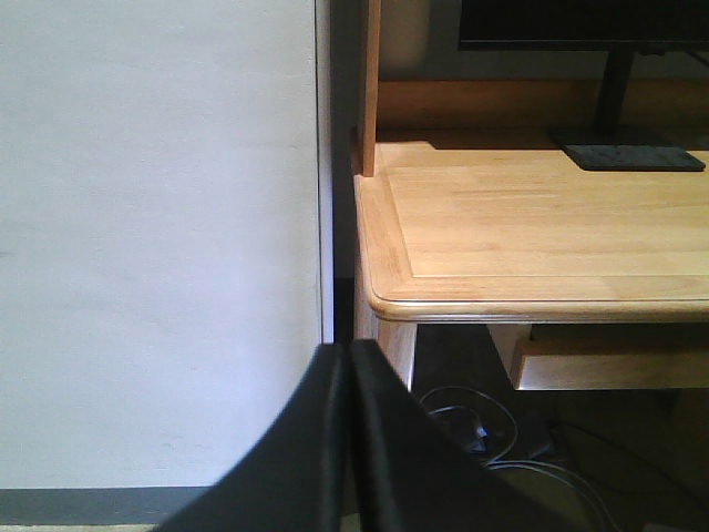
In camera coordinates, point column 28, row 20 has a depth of 64.1 centimetres.
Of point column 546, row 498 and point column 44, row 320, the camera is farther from point column 546, row 498.
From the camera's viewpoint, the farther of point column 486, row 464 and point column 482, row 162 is point column 486, row 464.
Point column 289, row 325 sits 85.9 centimetres from the camera.
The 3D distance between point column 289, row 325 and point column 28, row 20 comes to 52.6 centimetres.
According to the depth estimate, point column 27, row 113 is 69.5 centimetres from the camera.
